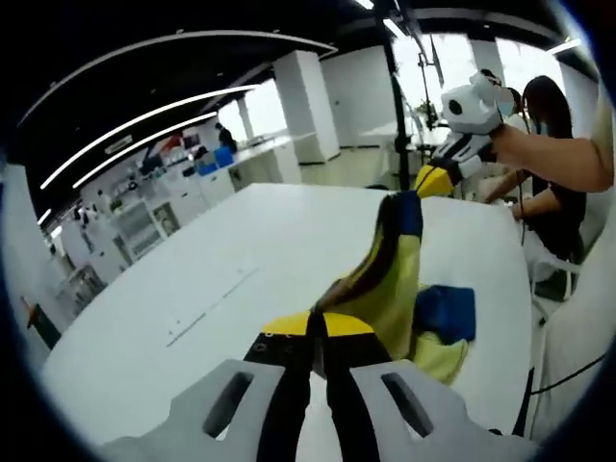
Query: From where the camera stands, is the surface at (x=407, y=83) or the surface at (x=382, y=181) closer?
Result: surface at (x=382, y=181)
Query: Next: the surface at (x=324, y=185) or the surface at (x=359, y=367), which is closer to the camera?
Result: surface at (x=359, y=367)
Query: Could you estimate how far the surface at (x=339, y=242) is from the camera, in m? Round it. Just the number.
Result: 0.5
